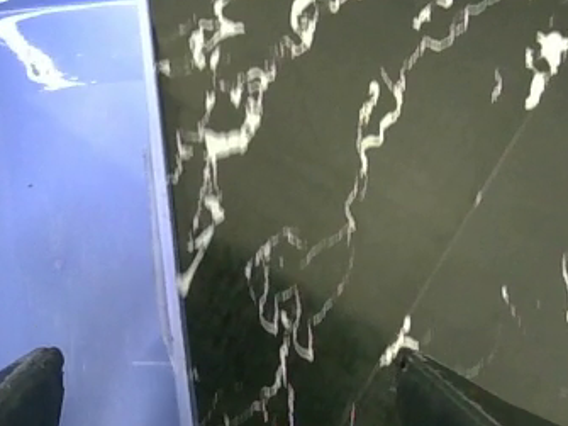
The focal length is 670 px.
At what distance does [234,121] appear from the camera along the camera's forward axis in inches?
8.33

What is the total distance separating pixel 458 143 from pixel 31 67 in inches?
5.38

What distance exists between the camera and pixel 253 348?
196 mm

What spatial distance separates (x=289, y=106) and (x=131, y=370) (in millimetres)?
95

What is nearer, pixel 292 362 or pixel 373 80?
pixel 292 362

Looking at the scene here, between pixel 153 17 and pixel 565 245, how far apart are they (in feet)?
0.486

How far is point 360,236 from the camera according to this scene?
0.207m

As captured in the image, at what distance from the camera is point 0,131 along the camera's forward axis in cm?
20.3

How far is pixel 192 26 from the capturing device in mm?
218

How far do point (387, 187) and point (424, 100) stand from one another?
0.031 meters

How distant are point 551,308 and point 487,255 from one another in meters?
0.025

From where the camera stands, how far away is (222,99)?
0.699ft

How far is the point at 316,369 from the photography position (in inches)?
7.73

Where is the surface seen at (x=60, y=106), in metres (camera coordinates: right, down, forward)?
(-0.070, -0.033, 0.207)

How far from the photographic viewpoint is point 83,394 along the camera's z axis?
0.187 metres

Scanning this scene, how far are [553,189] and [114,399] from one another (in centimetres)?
15.0

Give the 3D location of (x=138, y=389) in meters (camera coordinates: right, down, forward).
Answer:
(-0.043, 0.052, 0.189)

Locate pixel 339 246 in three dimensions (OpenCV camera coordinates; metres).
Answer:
(0.017, 0.011, 0.205)

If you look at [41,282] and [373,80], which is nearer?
[41,282]

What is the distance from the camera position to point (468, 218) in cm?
21.1

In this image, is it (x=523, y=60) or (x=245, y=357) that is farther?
(x=523, y=60)
